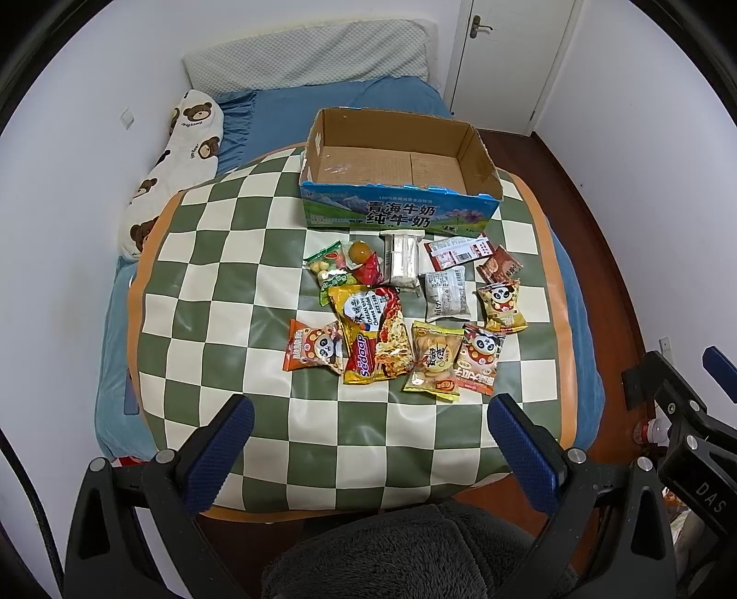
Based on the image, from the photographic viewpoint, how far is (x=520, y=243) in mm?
484

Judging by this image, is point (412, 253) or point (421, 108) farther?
point (421, 108)

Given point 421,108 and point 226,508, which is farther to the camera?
point 421,108

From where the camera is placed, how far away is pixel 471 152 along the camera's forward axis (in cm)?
50.0

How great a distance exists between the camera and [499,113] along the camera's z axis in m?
1.651

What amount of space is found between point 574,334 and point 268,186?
0.656 m

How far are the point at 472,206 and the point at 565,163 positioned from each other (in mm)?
2183

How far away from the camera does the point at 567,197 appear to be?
1615 mm

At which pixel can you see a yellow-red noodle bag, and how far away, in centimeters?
(373, 334), 41.8 centimeters

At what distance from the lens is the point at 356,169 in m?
0.503

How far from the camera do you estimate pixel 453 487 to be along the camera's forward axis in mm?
378

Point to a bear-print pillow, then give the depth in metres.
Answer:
[180, 152], 0.938 metres

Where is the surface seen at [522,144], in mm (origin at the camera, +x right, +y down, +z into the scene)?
(1288, -1413, 1818)

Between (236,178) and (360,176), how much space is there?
260 mm

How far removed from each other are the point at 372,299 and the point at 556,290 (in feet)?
1.162

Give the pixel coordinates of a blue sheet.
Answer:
[323,102]

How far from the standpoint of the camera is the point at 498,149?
69.11 inches

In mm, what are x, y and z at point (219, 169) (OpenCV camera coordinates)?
(-669, -637, 1015)

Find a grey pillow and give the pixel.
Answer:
(304,60)

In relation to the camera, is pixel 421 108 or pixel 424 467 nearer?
pixel 424 467

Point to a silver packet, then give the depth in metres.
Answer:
[401, 258], 0.448 metres

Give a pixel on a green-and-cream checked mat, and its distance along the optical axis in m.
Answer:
[221,295], 0.415 m

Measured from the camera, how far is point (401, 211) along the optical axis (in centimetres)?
42.3
